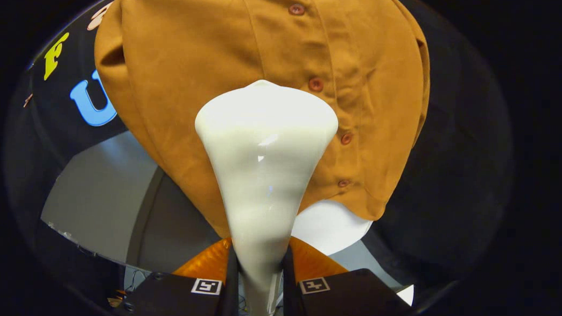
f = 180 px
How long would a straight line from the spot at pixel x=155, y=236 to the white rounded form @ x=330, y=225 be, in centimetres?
30.2
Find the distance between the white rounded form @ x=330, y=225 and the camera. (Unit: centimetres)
31.9
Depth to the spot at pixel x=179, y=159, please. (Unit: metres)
0.164
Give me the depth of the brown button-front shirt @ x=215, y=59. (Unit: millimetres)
130
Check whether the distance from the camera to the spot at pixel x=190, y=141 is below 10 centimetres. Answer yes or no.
no
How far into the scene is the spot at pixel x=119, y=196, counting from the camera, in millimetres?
142
